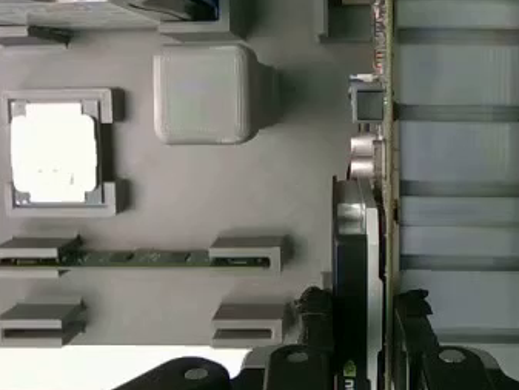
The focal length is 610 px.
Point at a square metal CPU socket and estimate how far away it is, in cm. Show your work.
Pixel: (57, 127)
Endpoints: (60, 90), (64, 218)
Size in the image = √((64 - 60)² + (218 - 90)²) = 128 px
Physical size ≈ 6.6 cm
Distance from the camera = focal length · physical size / size in the image = 610 · 6.6 / 128 = 31.5 cm
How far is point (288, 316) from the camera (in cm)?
31.5
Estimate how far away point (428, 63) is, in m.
0.32
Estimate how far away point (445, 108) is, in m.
0.32
